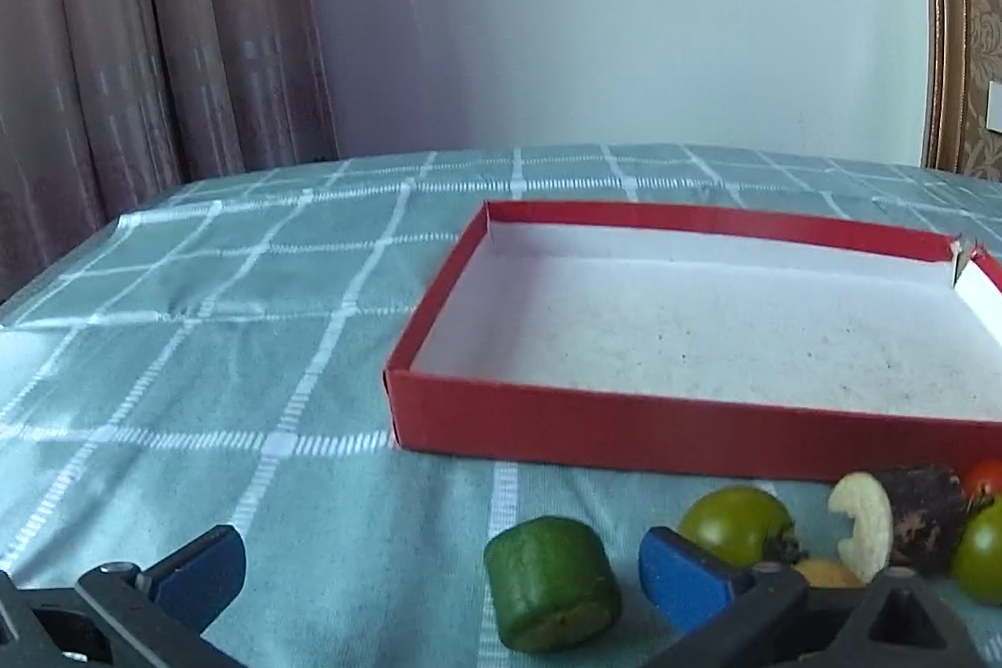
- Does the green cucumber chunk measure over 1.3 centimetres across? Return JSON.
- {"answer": true}
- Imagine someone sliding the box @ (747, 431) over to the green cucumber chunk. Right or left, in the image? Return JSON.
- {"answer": "left"}
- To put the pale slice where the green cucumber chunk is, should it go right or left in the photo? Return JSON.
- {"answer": "left"}
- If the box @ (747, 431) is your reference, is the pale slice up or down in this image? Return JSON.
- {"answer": "down"}
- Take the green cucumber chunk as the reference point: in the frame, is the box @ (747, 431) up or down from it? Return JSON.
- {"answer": "up"}
